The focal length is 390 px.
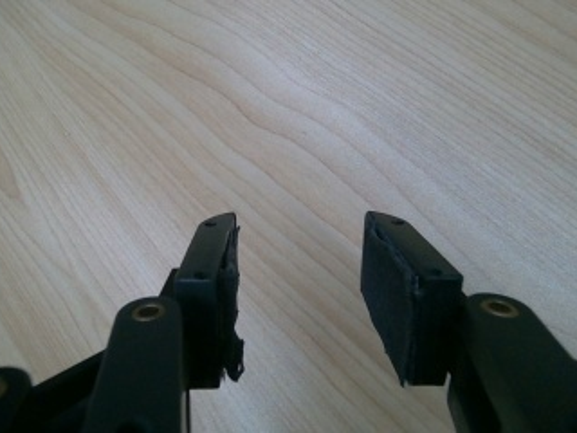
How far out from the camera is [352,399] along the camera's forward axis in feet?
0.475

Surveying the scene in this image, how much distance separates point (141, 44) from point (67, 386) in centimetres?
18.4

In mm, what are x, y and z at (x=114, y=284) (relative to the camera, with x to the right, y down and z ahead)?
(-76, 29, 166)

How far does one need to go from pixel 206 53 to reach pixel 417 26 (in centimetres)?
10.0

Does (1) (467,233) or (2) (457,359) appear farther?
(1) (467,233)

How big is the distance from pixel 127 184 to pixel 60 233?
3.8cm

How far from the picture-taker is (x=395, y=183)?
0.537ft

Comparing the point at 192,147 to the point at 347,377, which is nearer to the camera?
the point at 347,377

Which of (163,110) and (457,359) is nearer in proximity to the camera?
(457,359)

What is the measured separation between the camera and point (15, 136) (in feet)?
0.635

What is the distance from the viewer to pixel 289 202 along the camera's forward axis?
0.547 feet

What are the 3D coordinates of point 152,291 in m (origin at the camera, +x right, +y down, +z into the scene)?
(-0.058, 0.032, 0.164)

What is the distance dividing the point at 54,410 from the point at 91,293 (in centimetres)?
11.7

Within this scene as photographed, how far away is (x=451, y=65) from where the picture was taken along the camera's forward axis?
0.572 feet

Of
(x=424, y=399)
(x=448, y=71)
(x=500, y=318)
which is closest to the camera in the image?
(x=500, y=318)

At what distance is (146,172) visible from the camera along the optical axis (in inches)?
7.03

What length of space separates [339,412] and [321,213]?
0.076 meters

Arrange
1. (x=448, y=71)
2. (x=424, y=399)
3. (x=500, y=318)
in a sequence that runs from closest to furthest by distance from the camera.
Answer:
(x=500, y=318) < (x=424, y=399) < (x=448, y=71)

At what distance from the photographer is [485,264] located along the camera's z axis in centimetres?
15.1

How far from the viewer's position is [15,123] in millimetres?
196

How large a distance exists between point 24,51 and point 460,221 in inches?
9.41

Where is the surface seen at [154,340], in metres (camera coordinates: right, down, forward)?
(-0.022, 0.020, 0.063)

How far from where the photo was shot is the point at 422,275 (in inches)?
2.83
